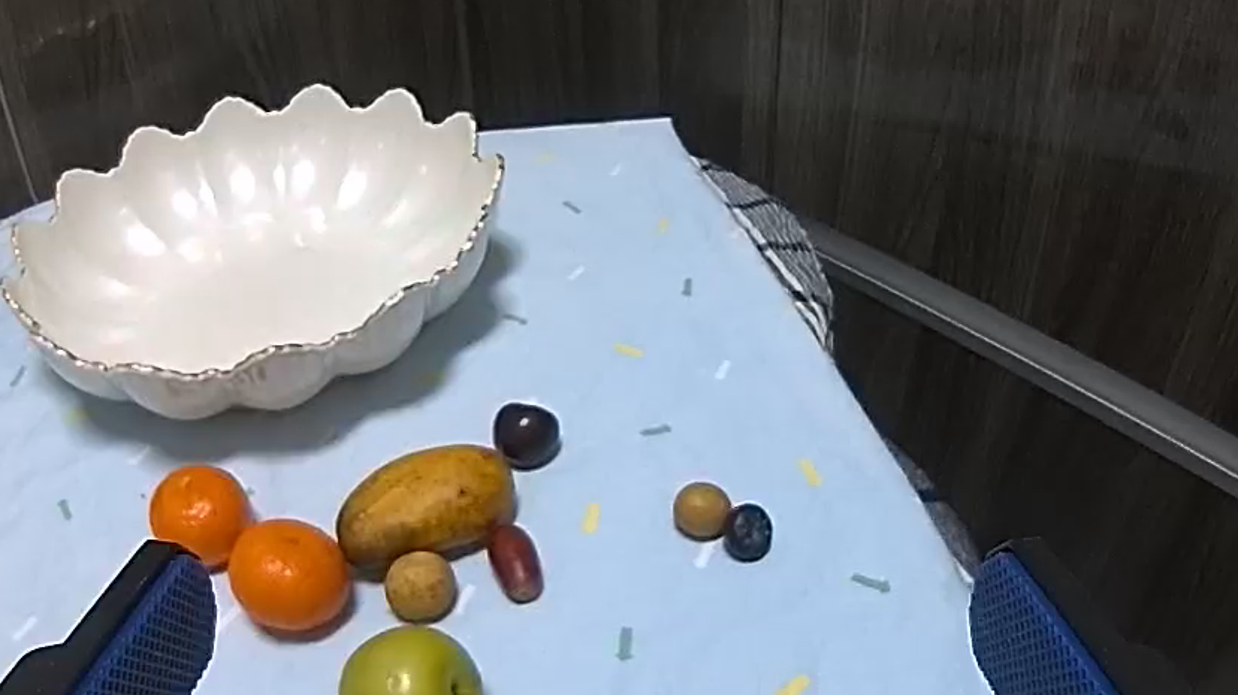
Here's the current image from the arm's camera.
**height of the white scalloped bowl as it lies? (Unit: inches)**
2.5 inches

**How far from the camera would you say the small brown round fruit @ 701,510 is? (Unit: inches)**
13.9 inches

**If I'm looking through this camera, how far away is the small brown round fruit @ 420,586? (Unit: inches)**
12.8 inches

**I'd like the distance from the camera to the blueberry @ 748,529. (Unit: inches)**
13.6 inches

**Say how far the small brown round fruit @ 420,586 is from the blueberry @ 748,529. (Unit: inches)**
5.0 inches

